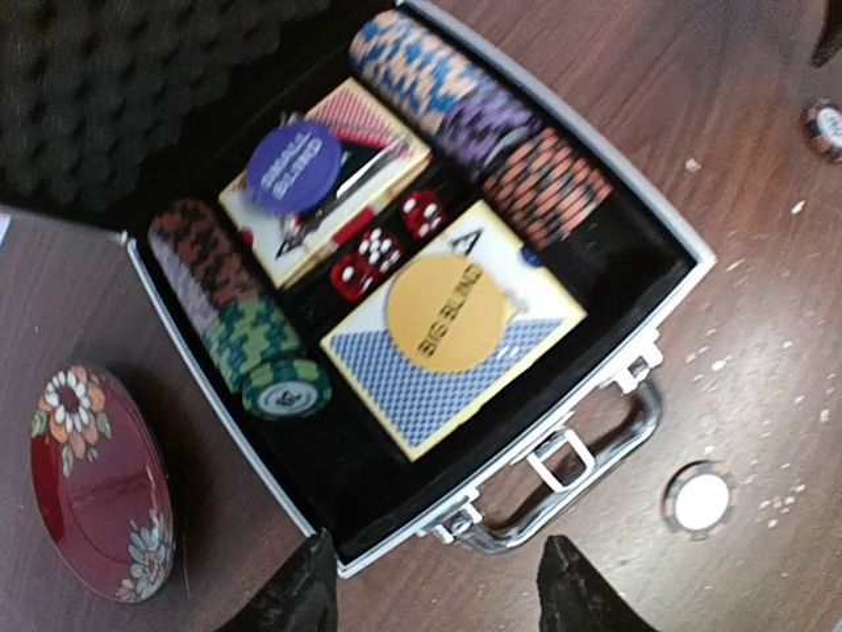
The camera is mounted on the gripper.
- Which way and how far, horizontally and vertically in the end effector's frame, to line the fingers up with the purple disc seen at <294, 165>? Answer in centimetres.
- 6.3cm left, 7.8cm up.
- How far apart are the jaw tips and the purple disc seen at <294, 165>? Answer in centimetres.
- 16.4cm.
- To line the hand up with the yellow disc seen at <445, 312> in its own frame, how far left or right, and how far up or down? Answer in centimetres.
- 0.3cm right, 2.1cm up.
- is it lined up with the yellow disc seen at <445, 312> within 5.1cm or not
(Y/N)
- Y.
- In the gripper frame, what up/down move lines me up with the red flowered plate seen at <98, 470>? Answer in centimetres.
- 8.9cm down.
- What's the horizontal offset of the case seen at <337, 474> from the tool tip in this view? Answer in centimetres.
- 4.6cm left.
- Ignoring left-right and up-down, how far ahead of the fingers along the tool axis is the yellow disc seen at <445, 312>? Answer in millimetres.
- 96mm.
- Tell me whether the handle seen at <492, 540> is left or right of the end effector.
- Right.
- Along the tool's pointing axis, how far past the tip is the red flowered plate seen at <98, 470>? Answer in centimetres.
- 9.9cm.
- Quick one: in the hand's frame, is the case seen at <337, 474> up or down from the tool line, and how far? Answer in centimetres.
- 5.5cm down.
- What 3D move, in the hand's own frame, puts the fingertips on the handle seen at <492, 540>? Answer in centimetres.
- 2.4cm right, 6.8cm down, 5.8cm forward.
